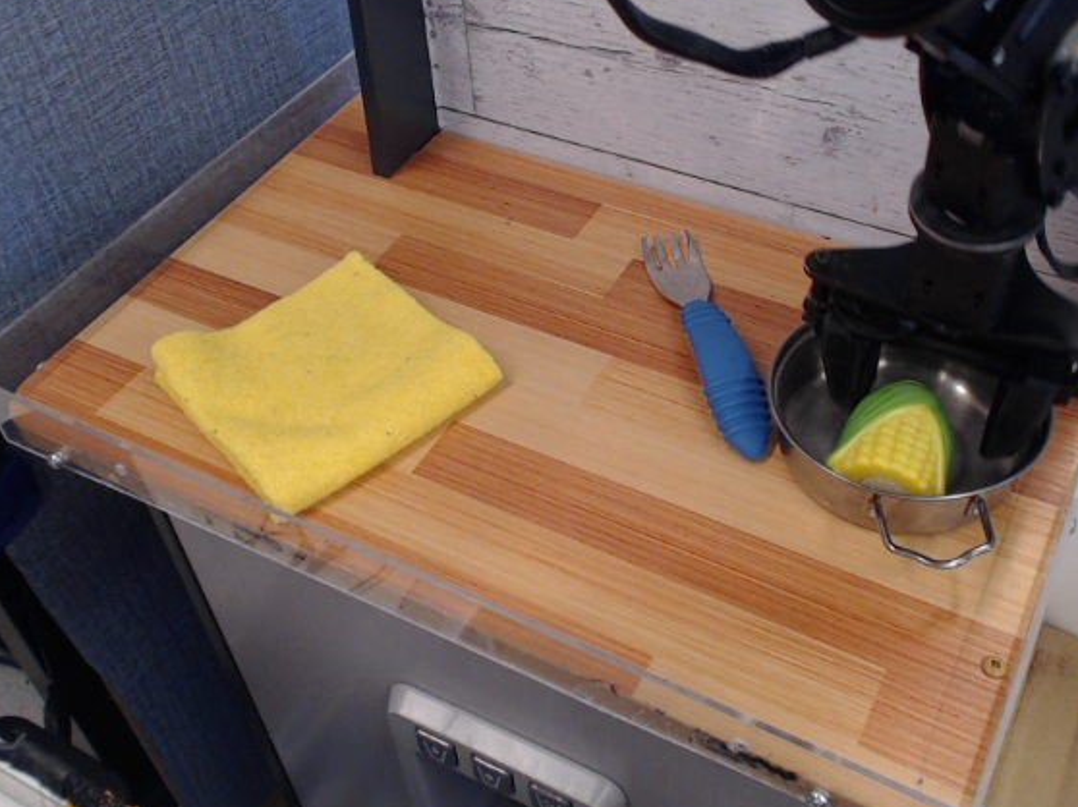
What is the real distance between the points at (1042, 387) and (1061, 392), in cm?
0.6
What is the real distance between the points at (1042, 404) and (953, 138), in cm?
10.8
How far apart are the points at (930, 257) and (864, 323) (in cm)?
5.0
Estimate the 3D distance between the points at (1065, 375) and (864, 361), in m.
0.072
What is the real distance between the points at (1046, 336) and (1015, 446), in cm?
5.4
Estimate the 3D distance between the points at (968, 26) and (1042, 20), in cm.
2.2
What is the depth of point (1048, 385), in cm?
38.4
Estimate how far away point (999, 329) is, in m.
0.380
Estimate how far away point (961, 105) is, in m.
0.331
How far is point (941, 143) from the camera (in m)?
0.337
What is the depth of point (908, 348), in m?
0.413
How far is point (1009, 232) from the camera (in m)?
0.345
